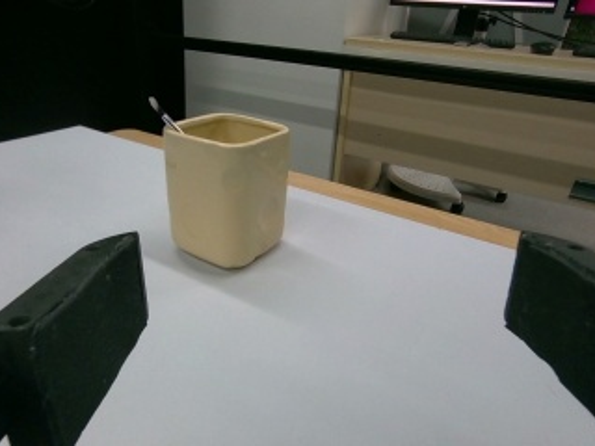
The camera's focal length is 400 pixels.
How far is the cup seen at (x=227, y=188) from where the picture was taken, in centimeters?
29.1 cm
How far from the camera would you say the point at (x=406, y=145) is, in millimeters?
1497 mm
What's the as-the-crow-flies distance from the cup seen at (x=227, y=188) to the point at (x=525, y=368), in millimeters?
233 mm
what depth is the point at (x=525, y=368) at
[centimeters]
26.1 cm
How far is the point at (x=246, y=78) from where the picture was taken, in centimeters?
168.0 cm
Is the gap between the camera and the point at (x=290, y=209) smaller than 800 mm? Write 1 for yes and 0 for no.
1
